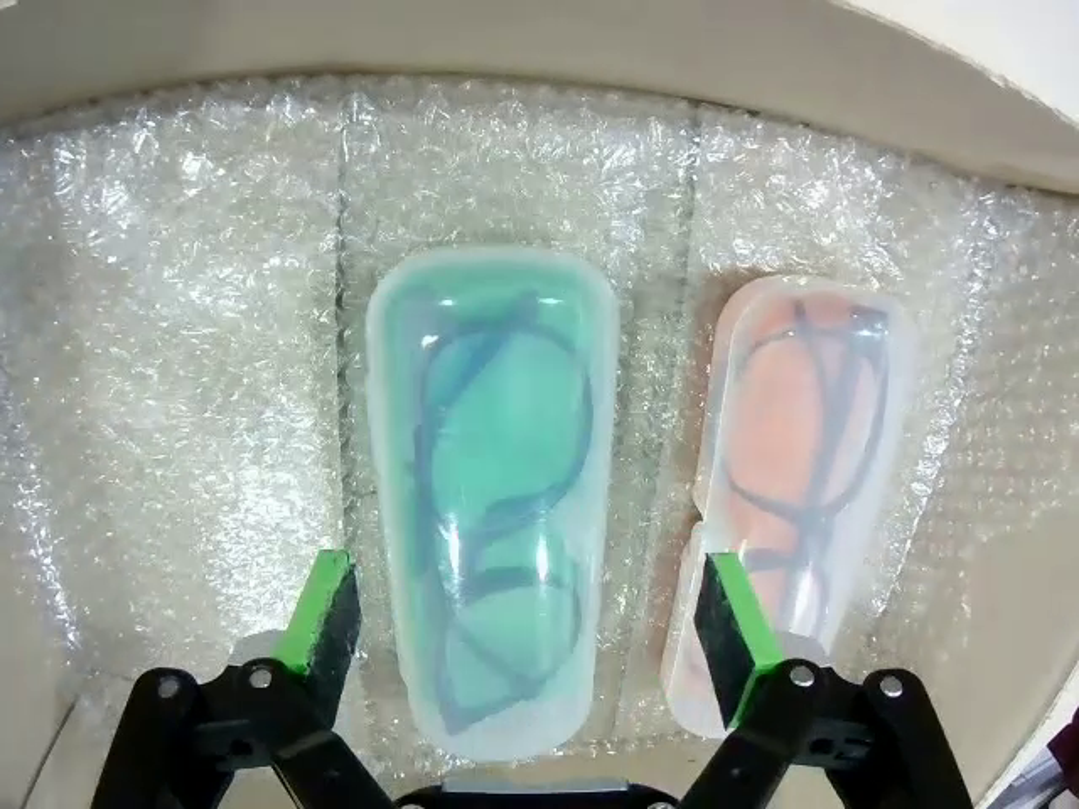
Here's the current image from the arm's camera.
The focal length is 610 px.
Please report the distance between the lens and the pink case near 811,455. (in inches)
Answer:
About 6.7 in.
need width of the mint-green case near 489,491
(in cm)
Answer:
About 6.7 cm.
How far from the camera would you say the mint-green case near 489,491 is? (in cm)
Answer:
About 16.3 cm.
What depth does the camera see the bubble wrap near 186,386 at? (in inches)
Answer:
About 6.1 in.
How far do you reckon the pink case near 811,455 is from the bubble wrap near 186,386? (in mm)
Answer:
About 185 mm.
